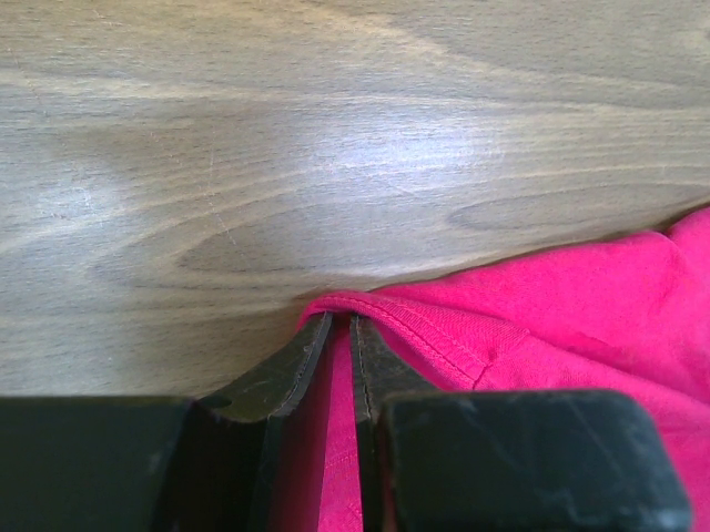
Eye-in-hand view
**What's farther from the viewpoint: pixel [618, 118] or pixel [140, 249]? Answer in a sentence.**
Comparing pixel [618, 118] with pixel [140, 249], the object at greater depth is pixel [618, 118].

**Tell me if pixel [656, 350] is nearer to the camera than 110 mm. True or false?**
False

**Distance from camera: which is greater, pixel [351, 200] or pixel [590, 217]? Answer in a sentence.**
When pixel [351, 200] and pixel [590, 217] are compared by camera distance, the farther is pixel [590, 217].

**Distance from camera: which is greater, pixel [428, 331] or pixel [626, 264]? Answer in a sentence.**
Measured from the camera, the farther of pixel [428, 331] and pixel [626, 264] is pixel [626, 264].

